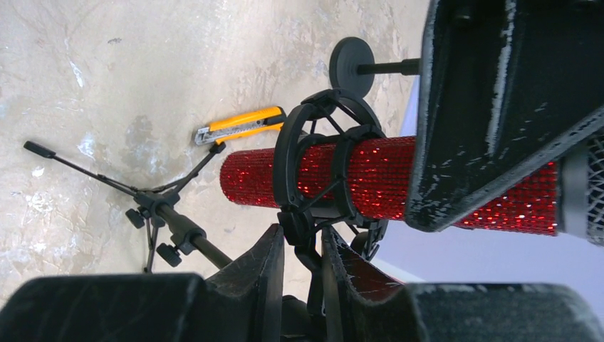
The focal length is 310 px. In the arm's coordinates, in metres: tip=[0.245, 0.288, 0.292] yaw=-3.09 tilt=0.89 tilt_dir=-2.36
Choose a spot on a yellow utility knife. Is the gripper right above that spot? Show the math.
Yellow utility knife: at (248, 124)
Going straight down, the gripper lands at: (250, 203)
Offset right in the image ≈ 0.140 m
Offset up in the image ≈ 0.019 m
Image right, in the arm's axes = (cos(yaw), sin(yaw)) = (cos(-3.09), sin(-3.09)) = (-0.999, -0.052)
Image up, in the arm's axes = (-sin(yaw), cos(yaw)) = (0.052, -0.999)
Move = offset right × image right + offset up × image up = 0.140 × (-0.999, -0.052) + 0.019 × (0.052, -0.999) = (-0.139, -0.026) m
New position = tip + move = (0.245, 0.288) + (-0.139, -0.026) = (0.106, 0.262) m
Length of the move = √((-0.139)² + (-0.026)²) = 0.141 m
Lined up (within 0.02 m)? 0.141 ≥ 0.02, so no
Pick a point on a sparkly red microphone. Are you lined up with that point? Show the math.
Sparkly red microphone: at (521, 211)
Going straight down, the gripper lands at: (250, 203)
Offset right in the image ≈ 0.025 m
Offset up in the image ≈ 0.026 m, ignoring height (the point only appears below the landing spot because of the viewpoint)
Image right, in the arm's axes = (cos(yaw), sin(yaw)) = (cos(-3.09), sin(-3.09)) = (-0.999, -0.052)
Image up, in the arm's axes = (-sin(yaw), cos(yaw)) = (0.052, -0.999)
Move = offset right × image right + offset up × image up = 0.025 × (-0.999, -0.052) + 0.026 × (0.052, -0.999) = (-0.024, -0.027) m
New position = tip + move = (0.245, 0.288) + (-0.024, -0.027) = (0.221, 0.261) m
Length of the move = √((-0.024)² + (-0.027)²) = 0.036 m
Lined up (within 0.02 m)? 0.036 ≥ 0.02, so no
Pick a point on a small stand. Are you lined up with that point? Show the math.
Small stand: at (353, 67)
Going straight down, the gripper lands at: (250, 203)
Offset right in the image ≈ 0.349 m
Offset up in the image ≈ 0.103 m
Image right, in the arm's axes = (cos(yaw), sin(yaw)) = (cos(-3.09), sin(-3.09)) = (-0.999, -0.052)
Image up, in the arm's axes = (-sin(yaw), cos(yaw)) = (0.052, -0.999)
Move = offset right × image right + offset up × image up = 0.349 × (-0.999, -0.052) + 0.103 × (0.052, -0.999) = (-0.343, -0.121) m
New position = tip + move = (0.245, 0.288) + (-0.343, -0.121) = (-0.098, 0.167) m
Length of the move = √((-0.343)² + (-0.121)²) = 0.364 m
Lined up (within 0.02 m)? 0.364 ≥ 0.02, so no
